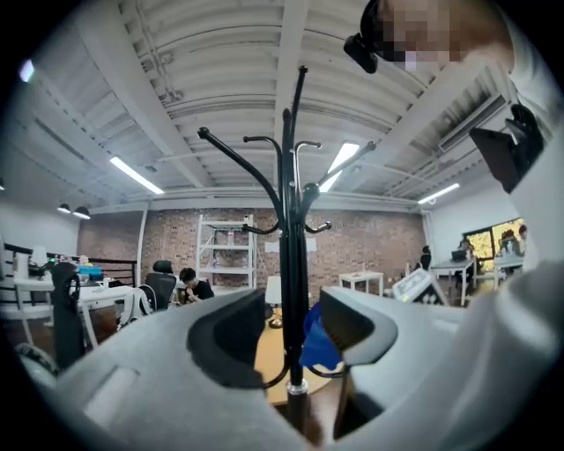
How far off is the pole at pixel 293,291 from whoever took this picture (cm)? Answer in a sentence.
I'd estimate 22 cm.

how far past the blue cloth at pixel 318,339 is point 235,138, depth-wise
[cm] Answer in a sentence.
Point 235,138 sits 150 cm further back.

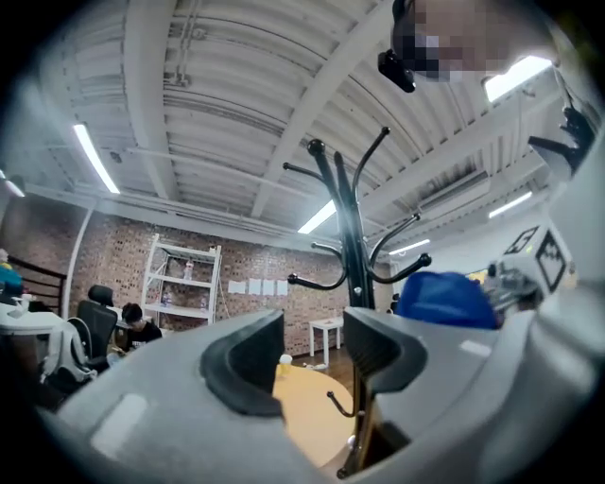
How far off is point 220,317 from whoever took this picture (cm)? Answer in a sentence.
I'd estimate 191 cm.

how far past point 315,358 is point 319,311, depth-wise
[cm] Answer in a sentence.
Point 319,311 sits 66 cm further back.

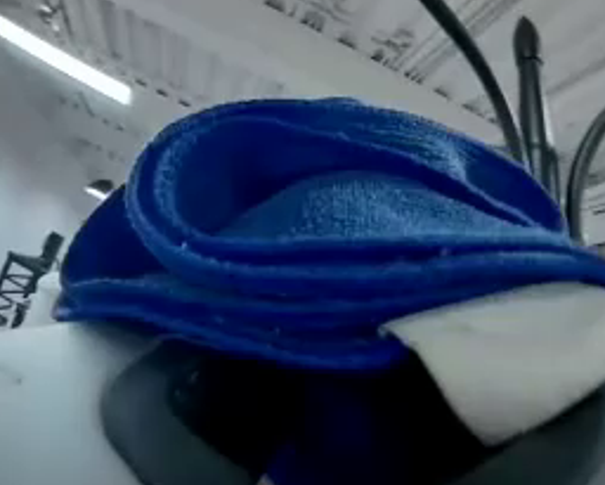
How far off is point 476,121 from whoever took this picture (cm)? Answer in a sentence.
I'd estimate 203 cm.

